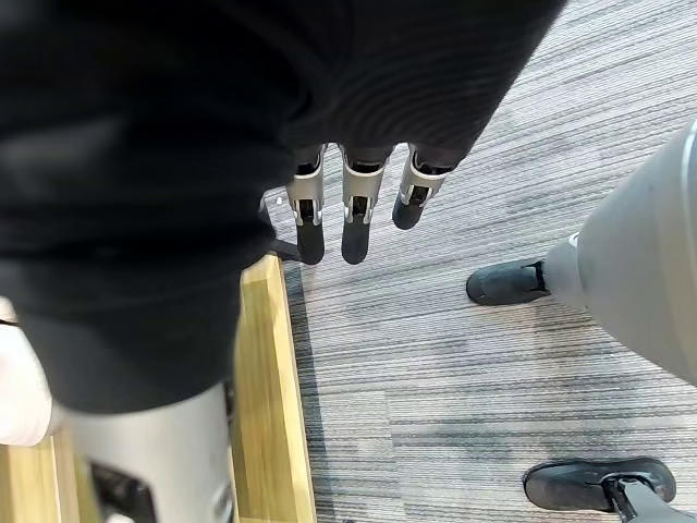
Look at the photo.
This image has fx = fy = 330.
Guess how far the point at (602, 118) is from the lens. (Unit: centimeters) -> 47.7 cm
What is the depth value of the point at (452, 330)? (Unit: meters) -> 0.552 m
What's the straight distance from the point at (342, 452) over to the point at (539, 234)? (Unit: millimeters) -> 516 mm
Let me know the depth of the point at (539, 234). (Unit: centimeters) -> 50.3 cm
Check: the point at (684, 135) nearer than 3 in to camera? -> no
